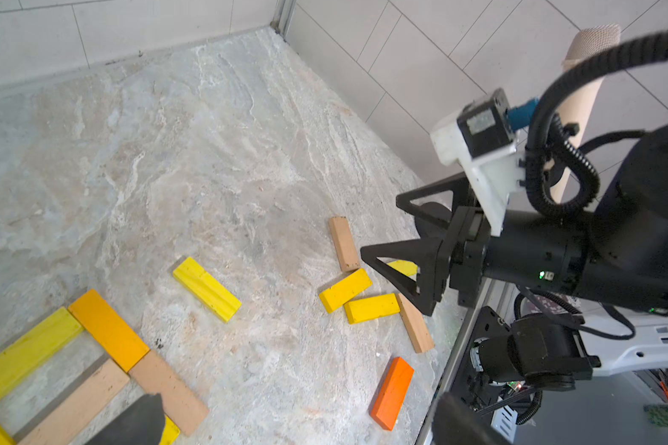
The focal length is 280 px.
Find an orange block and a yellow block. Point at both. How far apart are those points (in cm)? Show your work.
Orange block: pixel (387, 406), depth ≈ 37.5 cm
Yellow block: pixel (189, 272), depth ≈ 35.2 cm
Difference in the image plane ≈ 30.4 cm
Depth difference = 37.5 - 35.2 = 2.3 cm
Total distance = √(difference in the image plane² + depth difference²) = √(30.4² + 2.3²) = 30.5 cm
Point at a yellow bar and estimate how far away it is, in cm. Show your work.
Position in the image: (11, 365)
Edges: (12, 344), (32, 371)
Span in pixels = √((32 - 12)² + (371 - 344)²) = 34 px
Real span ≈ 3.1 cm
Depth = focal length · real span / span in pixels = 280 · 3.1 / 34 = 25.5 cm
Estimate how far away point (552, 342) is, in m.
0.366
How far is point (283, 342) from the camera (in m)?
0.373
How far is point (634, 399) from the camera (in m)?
0.582
